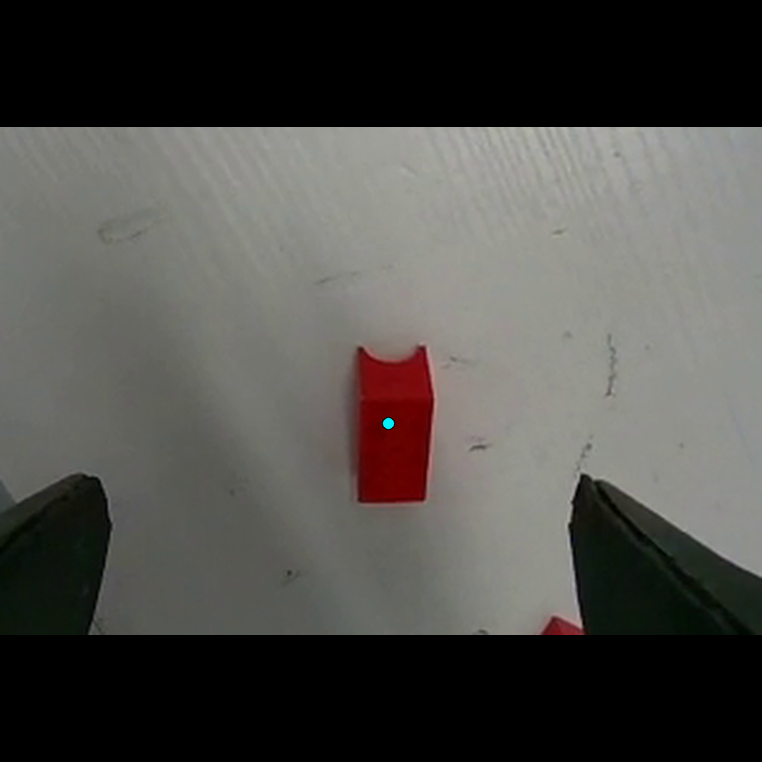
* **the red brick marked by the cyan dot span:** 1.3 inches
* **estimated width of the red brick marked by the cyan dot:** 0.6 inches
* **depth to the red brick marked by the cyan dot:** 8.2 inches
